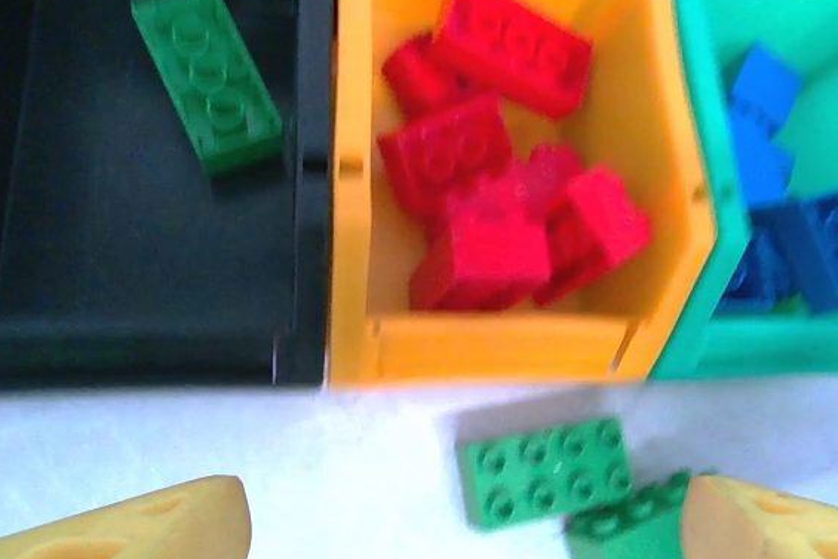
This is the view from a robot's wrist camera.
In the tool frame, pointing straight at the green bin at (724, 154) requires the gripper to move up.
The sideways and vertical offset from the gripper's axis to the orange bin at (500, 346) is 1.3 centimeters right and 3.3 centimeters down.
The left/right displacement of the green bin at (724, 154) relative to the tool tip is 8.9 centimeters right.
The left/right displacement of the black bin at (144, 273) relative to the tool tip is 11.6 centimeters left.
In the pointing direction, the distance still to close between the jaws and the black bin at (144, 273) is 12.5 centimeters.
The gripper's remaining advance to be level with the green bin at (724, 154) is 12.9 centimeters.
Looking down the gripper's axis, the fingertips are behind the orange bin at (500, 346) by 10.4 centimeters.
